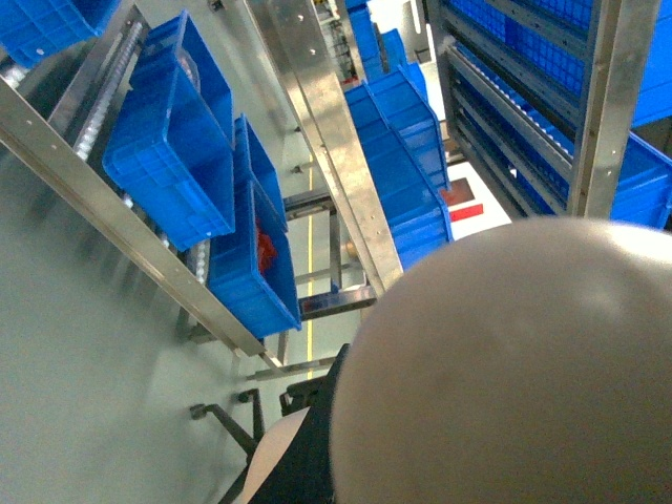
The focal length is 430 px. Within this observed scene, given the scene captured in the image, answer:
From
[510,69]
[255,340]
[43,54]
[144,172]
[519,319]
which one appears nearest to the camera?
[519,319]

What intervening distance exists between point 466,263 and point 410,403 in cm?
2.6

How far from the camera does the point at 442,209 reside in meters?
1.09

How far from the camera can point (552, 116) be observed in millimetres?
1110

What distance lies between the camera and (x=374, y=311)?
8.5 cm

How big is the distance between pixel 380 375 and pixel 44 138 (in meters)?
1.02

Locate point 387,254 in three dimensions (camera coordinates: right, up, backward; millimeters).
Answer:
(115, 18, -1153)

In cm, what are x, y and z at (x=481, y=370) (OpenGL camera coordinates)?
(2.0, -1.6, -6.3)

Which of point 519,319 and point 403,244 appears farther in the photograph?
point 403,244

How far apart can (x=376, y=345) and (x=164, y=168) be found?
41.29 inches

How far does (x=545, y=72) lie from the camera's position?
1079 millimetres

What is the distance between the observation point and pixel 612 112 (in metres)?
0.86

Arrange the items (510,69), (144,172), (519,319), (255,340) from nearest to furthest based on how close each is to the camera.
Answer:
(519,319) → (144,172) → (510,69) → (255,340)

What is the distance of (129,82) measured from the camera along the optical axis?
1.25 metres

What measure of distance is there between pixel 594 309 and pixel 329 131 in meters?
0.86

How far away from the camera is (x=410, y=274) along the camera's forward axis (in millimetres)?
84

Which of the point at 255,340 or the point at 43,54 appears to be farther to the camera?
the point at 255,340

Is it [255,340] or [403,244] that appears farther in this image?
[255,340]

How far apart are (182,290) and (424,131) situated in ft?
3.23

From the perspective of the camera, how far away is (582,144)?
0.93 m

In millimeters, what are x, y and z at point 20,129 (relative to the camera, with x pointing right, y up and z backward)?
(-640, 259, -826)

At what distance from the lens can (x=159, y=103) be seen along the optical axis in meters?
1.09

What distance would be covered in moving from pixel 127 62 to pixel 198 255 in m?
0.65
